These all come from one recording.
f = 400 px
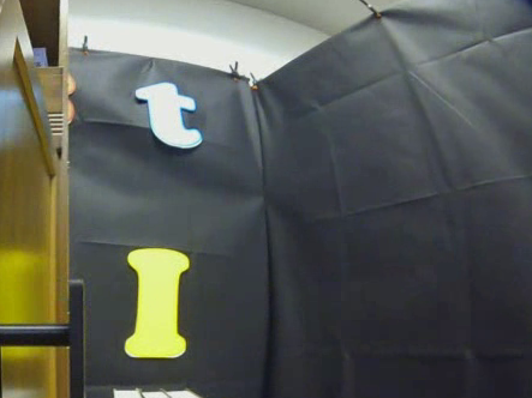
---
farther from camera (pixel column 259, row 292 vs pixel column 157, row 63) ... pixel column 157, row 63
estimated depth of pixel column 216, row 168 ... 1208 mm
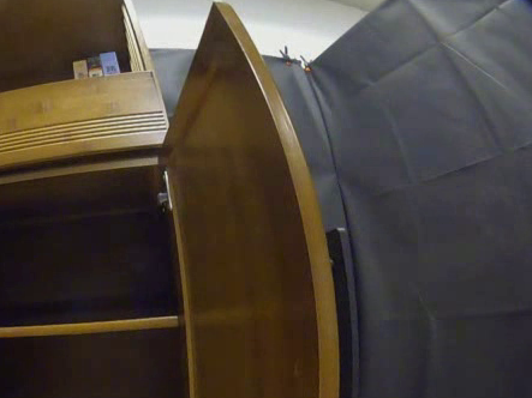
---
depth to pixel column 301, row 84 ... 1463 mm
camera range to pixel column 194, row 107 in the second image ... 330 mm
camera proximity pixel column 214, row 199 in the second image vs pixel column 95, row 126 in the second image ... pixel column 214, row 199 in the second image
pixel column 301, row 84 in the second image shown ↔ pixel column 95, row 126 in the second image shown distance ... 1129 mm
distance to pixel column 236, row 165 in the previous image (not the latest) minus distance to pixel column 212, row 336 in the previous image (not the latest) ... 264 mm
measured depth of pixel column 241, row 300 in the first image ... 1074 mm
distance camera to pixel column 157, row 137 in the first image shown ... 1131 mm
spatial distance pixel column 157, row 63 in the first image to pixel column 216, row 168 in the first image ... 515 mm
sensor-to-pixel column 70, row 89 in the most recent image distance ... 496 mm
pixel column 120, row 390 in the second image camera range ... 658 mm
